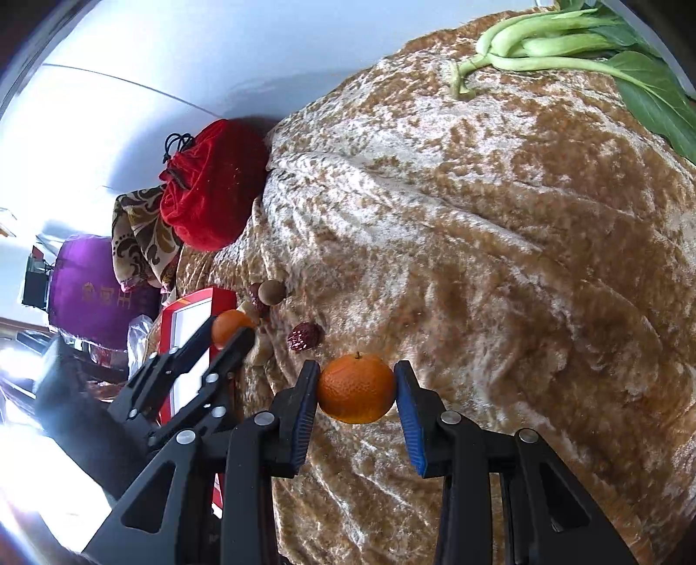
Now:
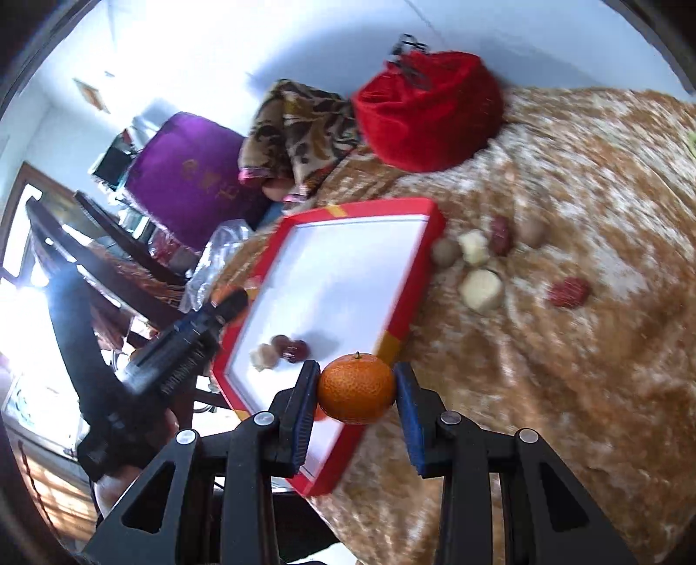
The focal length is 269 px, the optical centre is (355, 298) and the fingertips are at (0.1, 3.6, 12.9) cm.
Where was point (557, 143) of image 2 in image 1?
[294, 180]
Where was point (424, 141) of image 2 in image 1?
[204, 230]
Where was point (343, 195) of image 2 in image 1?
[189, 281]
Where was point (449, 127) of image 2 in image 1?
[212, 214]
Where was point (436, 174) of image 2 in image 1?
[230, 246]
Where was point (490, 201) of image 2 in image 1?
[252, 269]
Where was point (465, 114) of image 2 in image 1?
[219, 197]
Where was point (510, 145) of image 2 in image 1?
[266, 199]
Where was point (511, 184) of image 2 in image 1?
[260, 247]
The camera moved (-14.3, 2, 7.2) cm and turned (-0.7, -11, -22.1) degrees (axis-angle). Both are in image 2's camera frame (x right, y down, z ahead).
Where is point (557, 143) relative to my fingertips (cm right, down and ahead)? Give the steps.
Match in image 1: (294, 180)
Lens distortion: too large to triangulate
Estimated depth ≈ 15.3 cm
Right of the camera ≈ 17.6 cm
Down from the camera ≈ -13.6 cm
Offset = (right, down, depth) - fingertips = (17.6, -13.6, 15.3) - (0.1, 3.6, 12.9) = (17.5, -17.2, 2.4) cm
Between the fingers? no
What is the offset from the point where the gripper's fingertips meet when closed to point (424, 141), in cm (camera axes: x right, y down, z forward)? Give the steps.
Match in image 1: (204, 230)
Lens distortion: too large to triangulate
Estimated depth ≈ 21.2 cm
Right of the camera ≈ 6.4 cm
Down from the camera ≈ -14.6 cm
Offset = (right, down, depth) - fingertips = (6.4, -14.6, 21.2) - (0.1, 3.6, 12.9) = (6.3, -18.2, 8.3) cm
Between the fingers? no
